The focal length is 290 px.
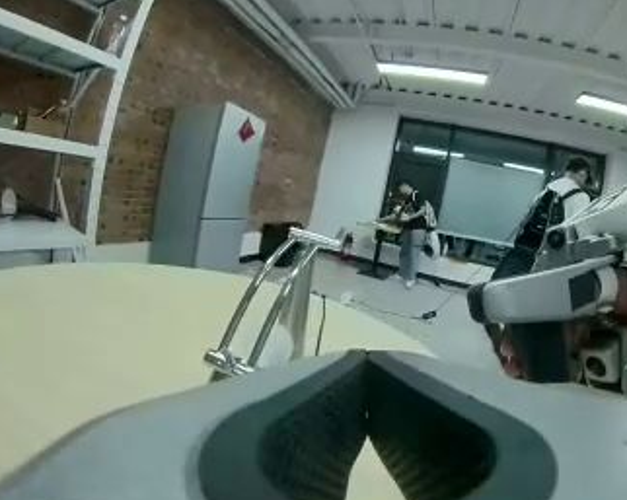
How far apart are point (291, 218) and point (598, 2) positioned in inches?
163.67

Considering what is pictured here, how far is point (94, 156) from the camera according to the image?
1.161 metres

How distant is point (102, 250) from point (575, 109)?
531.7 centimetres

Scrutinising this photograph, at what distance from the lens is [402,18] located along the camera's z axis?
2160mm

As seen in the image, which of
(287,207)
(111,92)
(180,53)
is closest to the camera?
(111,92)

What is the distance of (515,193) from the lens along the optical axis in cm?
379.4

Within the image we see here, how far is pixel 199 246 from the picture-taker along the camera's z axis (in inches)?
80.68

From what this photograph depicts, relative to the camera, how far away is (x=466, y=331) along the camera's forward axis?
2.558 metres

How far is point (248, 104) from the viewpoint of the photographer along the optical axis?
277.1 centimetres

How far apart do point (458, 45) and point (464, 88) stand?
145.8cm

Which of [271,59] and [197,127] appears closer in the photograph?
[197,127]

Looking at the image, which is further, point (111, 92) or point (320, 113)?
point (320, 113)

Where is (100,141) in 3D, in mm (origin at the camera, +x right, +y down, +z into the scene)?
(-989, -462, 1159)

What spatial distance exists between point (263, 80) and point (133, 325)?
304.7 cm

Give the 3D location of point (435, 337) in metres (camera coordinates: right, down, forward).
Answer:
(1.027, 0.782, 2.374)

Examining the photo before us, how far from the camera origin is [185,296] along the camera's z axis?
0.678 meters

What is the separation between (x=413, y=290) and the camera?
3679 mm
